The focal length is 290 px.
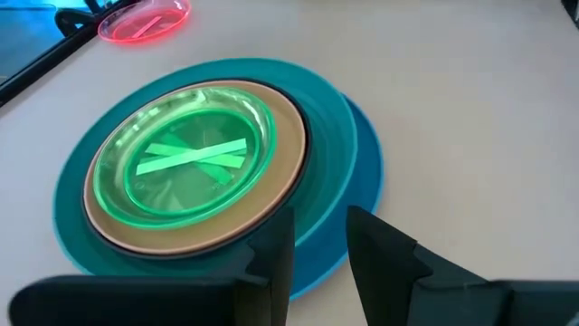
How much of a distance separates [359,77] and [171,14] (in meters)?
0.373

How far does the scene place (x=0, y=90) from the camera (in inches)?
15.82

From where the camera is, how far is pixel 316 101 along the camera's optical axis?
0.906 ft

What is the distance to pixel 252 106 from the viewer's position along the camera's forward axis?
0.265m

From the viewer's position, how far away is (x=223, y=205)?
7.90 inches

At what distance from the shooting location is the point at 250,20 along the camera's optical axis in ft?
1.541

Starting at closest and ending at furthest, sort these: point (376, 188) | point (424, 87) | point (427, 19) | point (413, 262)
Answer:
point (413, 262), point (376, 188), point (424, 87), point (427, 19)

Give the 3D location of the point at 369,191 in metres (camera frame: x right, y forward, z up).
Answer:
(0.060, 0.227, -0.020)

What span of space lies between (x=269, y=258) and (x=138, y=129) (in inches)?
9.92

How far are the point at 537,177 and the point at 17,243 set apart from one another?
0.445 metres

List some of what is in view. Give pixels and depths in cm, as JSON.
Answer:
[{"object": "blue plate", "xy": [363, 172], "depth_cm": 23.8}]

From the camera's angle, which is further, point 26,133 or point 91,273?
point 26,133

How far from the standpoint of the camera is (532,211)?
22.0 cm

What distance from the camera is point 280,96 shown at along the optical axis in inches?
10.65

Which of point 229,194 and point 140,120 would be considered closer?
point 229,194

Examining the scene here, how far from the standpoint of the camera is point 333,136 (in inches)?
9.64

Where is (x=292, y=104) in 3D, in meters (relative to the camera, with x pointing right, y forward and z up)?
(0.001, 0.263, 0.055)

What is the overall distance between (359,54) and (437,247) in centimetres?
26.0
